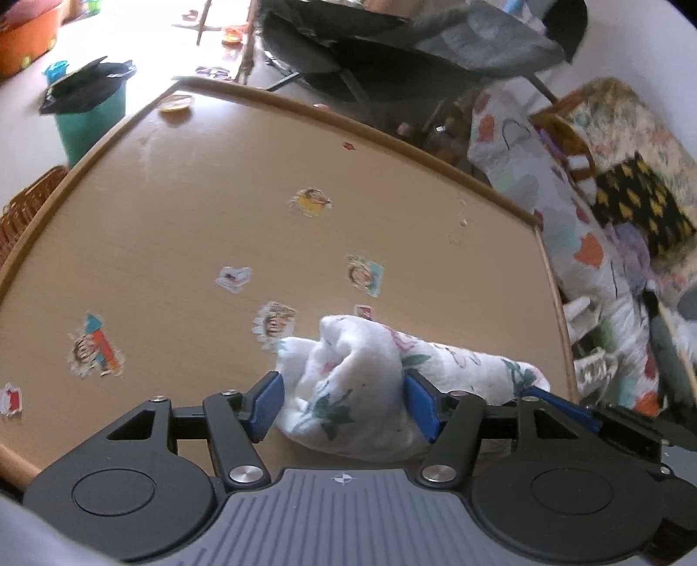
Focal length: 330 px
### Judge whether pixel column 405, row 82 lies more than 0.4 m away from the camera. Answer yes or no.
yes

### Is the camera more than 0.06 m away from pixel column 186, row 377? Answer yes or no.
yes

### Can you see whether pixel column 305, row 130 or pixel column 144, row 153 is farther from the camera?
pixel column 305, row 130

